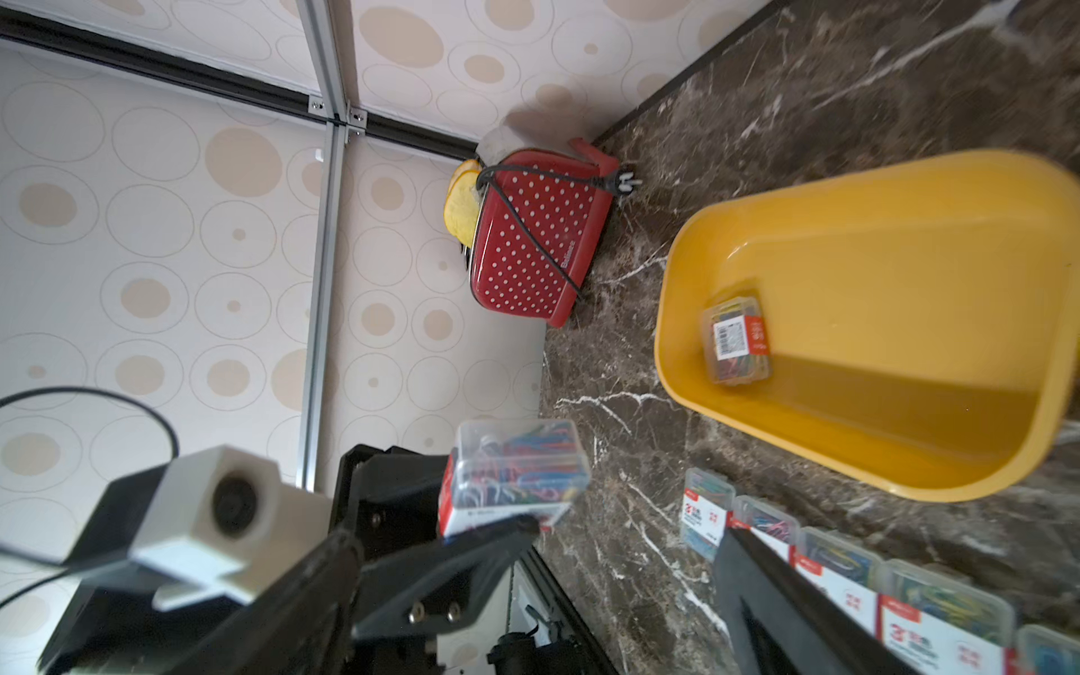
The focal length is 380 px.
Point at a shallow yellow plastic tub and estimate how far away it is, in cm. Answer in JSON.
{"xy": [909, 268], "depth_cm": 24.6}
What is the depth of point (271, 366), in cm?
65.2
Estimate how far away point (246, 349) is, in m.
0.638
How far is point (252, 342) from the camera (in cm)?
64.0
